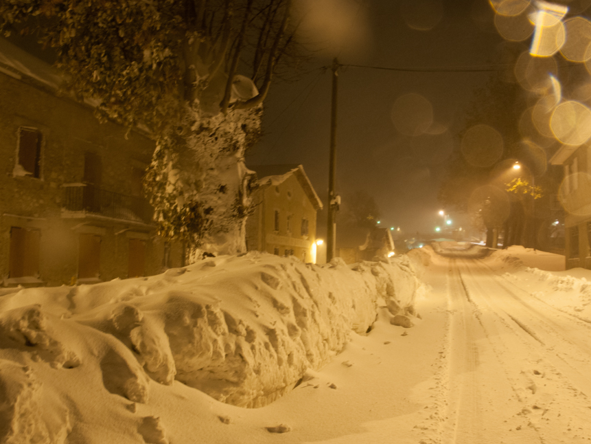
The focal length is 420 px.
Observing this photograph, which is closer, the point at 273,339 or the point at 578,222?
the point at 273,339

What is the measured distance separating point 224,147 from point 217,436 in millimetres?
6097

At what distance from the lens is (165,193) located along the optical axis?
8374mm

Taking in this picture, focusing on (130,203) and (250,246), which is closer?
(130,203)

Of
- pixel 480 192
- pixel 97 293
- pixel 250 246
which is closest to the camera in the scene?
pixel 97 293

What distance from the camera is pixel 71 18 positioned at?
20.8 ft

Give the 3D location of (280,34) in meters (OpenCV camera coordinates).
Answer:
(-0.34, -4.28, 9.65)

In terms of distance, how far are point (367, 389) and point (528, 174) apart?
35.1 meters

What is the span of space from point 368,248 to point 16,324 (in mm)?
55288

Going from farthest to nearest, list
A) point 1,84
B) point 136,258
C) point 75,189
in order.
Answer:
point 136,258 → point 75,189 → point 1,84

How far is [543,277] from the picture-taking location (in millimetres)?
19057

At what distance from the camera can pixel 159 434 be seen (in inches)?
120

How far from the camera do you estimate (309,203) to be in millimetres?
40664

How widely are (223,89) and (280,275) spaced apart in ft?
16.6

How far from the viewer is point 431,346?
7.74 metres

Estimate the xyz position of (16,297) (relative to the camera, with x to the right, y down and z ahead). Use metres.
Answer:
(-2.32, 0.62, 3.59)

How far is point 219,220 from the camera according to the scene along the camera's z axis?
843 cm

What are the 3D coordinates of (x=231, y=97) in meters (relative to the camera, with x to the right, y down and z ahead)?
(-1.38, -2.69, 9.16)

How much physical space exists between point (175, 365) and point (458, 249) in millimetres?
63204

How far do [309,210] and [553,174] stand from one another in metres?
21.5

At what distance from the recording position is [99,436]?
2782 mm

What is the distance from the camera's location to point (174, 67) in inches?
328
